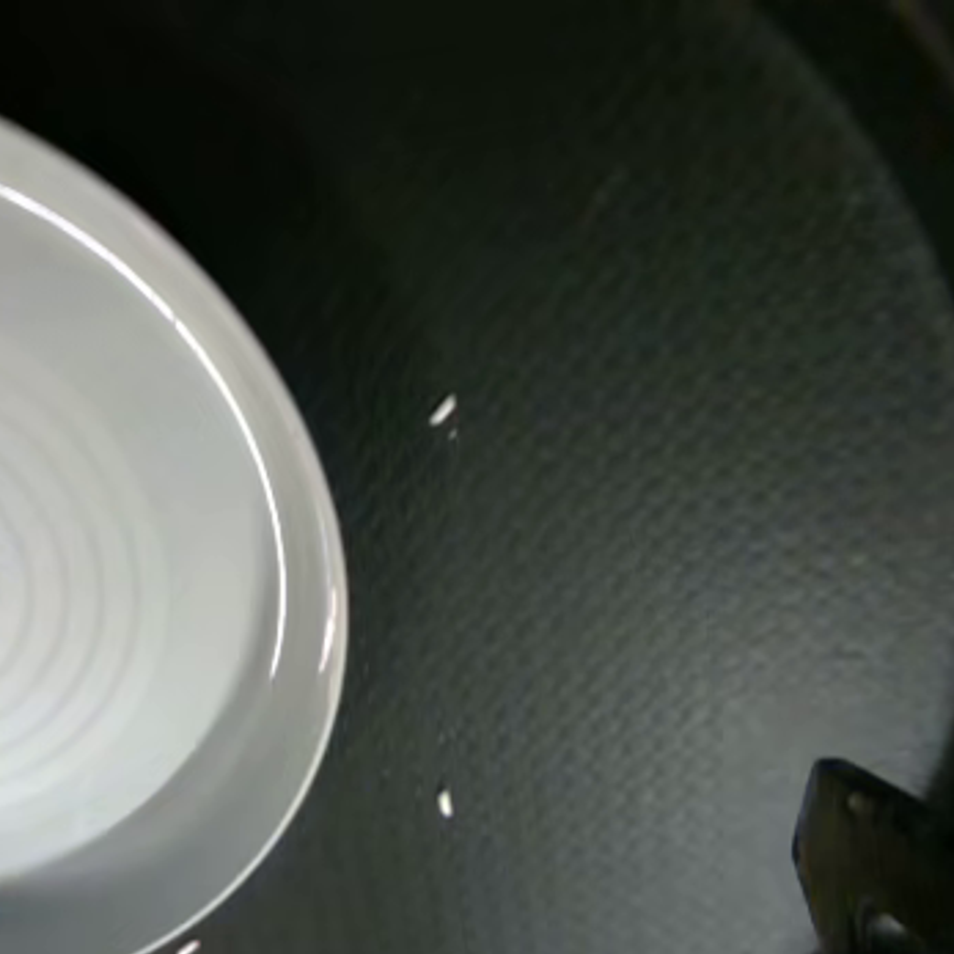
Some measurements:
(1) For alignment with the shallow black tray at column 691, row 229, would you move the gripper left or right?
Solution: Right
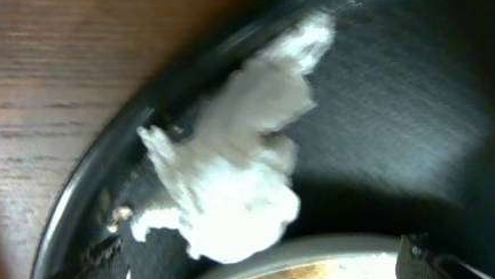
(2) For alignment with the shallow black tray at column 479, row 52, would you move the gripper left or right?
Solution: Right
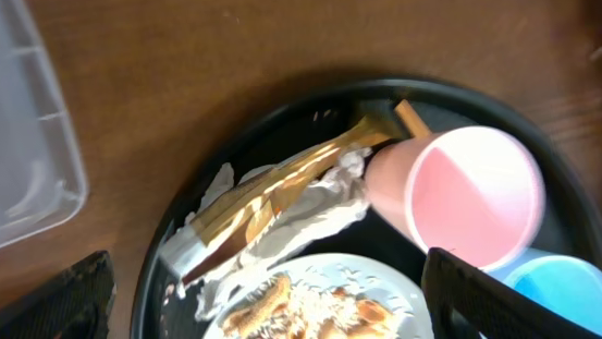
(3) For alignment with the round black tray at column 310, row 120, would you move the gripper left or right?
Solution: Right
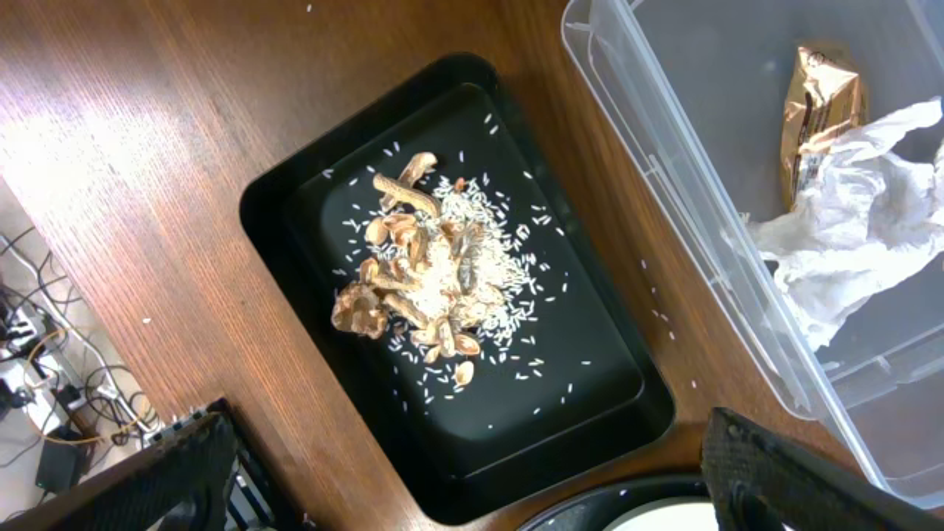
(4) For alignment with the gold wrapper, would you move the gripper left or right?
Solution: Right
